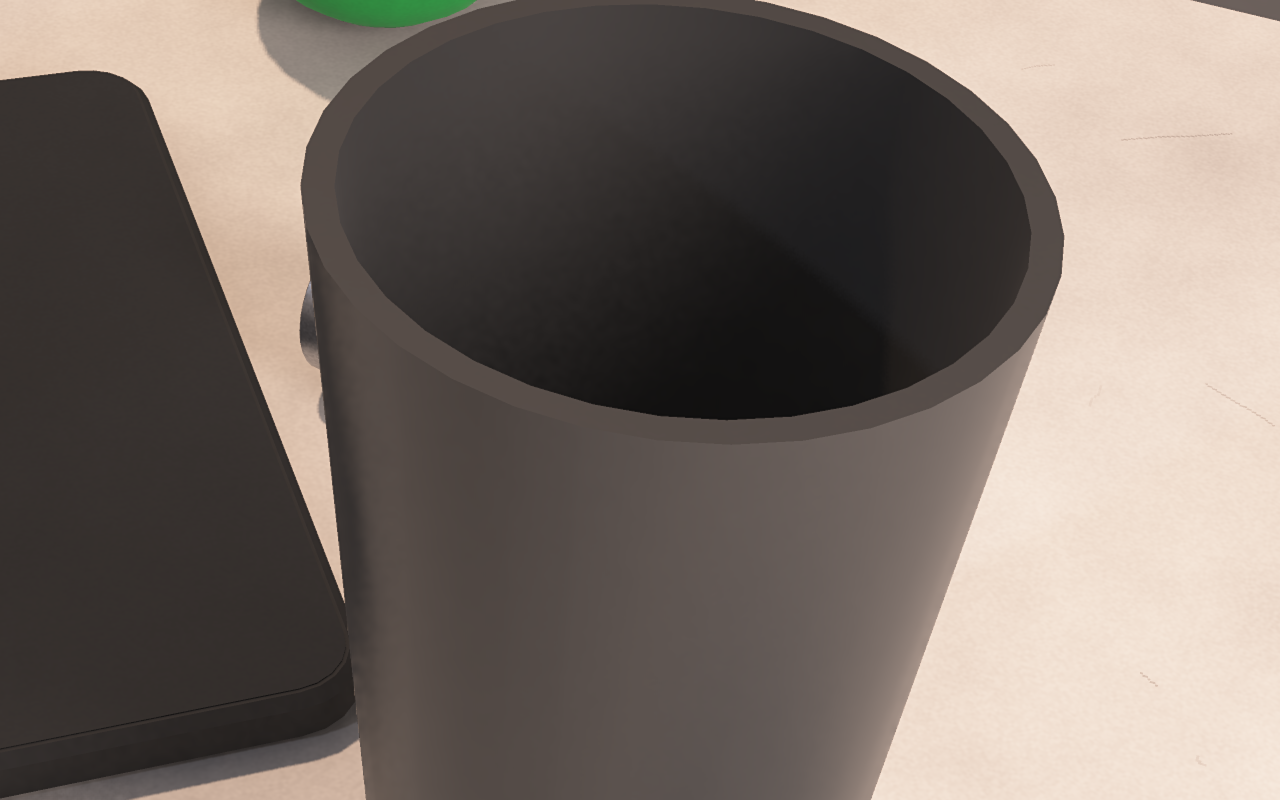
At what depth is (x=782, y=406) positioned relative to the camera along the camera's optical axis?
0.932ft

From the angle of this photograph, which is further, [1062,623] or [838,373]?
[1062,623]

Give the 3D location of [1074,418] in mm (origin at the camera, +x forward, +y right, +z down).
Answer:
(398, 66, 3)

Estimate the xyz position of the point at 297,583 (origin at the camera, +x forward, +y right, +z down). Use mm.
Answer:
(345, -45, 24)

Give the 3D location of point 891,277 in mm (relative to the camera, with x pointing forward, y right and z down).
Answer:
(266, 25, -12)

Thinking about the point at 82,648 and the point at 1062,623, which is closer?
the point at 82,648

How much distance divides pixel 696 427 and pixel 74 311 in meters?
0.19

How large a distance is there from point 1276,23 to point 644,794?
0.959 feet

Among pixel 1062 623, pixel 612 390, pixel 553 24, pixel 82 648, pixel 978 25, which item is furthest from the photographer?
pixel 978 25

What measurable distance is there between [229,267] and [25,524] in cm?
7.2

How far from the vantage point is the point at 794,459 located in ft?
0.70

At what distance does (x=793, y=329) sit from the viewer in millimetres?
279

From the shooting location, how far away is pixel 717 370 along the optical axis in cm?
28.5

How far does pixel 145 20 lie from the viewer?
45.8 centimetres

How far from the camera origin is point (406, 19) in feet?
1.47

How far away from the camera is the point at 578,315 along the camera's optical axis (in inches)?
11.08

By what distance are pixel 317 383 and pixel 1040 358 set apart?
0.365ft

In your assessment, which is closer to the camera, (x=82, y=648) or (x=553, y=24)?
(x=553, y=24)

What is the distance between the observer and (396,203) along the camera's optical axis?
0.26 metres

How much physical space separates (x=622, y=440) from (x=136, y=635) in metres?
0.14

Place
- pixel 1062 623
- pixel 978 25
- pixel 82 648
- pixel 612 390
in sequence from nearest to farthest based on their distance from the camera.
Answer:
1. pixel 612 390
2. pixel 82 648
3. pixel 1062 623
4. pixel 978 25

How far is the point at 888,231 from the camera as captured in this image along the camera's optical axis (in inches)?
10.43

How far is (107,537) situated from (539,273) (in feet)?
0.32
